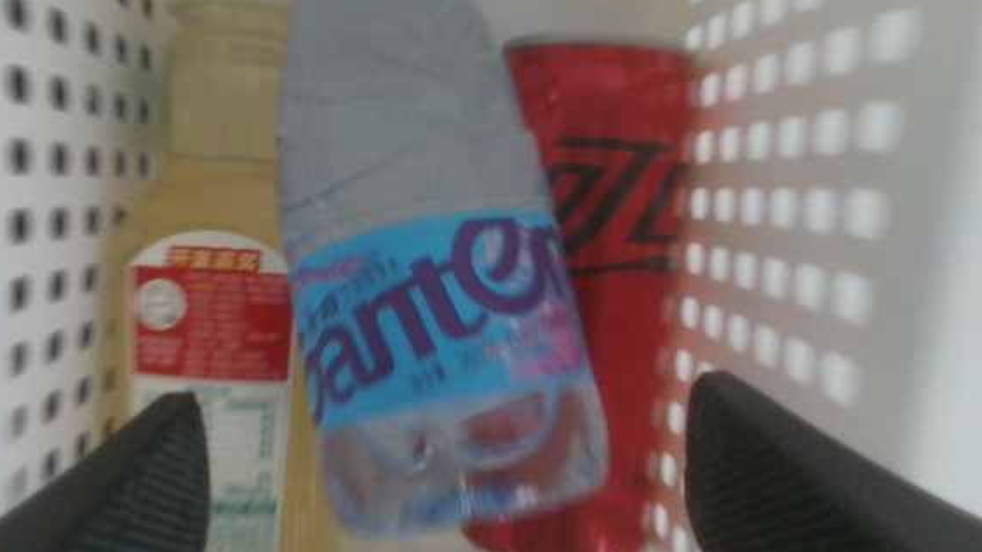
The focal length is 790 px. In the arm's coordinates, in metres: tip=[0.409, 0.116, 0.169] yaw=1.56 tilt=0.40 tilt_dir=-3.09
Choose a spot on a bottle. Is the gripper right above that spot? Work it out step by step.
Bottle: pixel (455, 404)
Going straight down, the gripper lands at: (459, 393)
Gap right in the image: about -0.001 m
Gap up in the image: about -0.002 m
Image right, in the arm's axes = (cos(yaw), sin(yaw)) = (cos(1.56), sin(1.56)) = (0.011, 1.000)
Image up, in the arm's axes = (-sin(yaw), cos(yaw)) = (-1.000, 0.011)
Move = gap right * image right + gap up * image up = -0.001 * (0.011, 1.000) + (-0.002) * (-1.000, 0.011) = (0.002, -0.001) m
Goal = tip + move = (0.409, 0.116) + (0.002, -0.001) = (0.411, 0.115) m
Length of the move = sqrt(0.002^2 + (-0.001)^2) = 0.002 m
Lined up (within 0.02 m)? 0.002 < 0.02, so yes
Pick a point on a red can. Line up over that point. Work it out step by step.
Red can: pixel (603, 91)
Going straight down, the gripper lands at: (459, 393)
Gap right in the image: about 0.043 m
Gap up in the image: about 0.070 m
Image right, in the arm's axes = (cos(yaw), sin(yaw)) = (cos(1.56), sin(1.56)) = (0.011, 1.000)
Image up, in the arm's axes = (-sin(yaw), cos(yaw)) = (-1.000, 0.011)
Move = gap right * image right + gap up * image up = 0.043 * (0.011, 1.000) + 0.070 * (-1.000, 0.011) = (-0.070, 0.044) m
Goal = tip + move = (0.409, 0.116) + (-0.070, 0.044) = (0.339, 0.160) m
Length of the move = sqrt((-0.070)^2 + 0.044^2) = 0.083 m
Lined up before moving (within 0.02 m)? 0.083 >= 0.02, so no
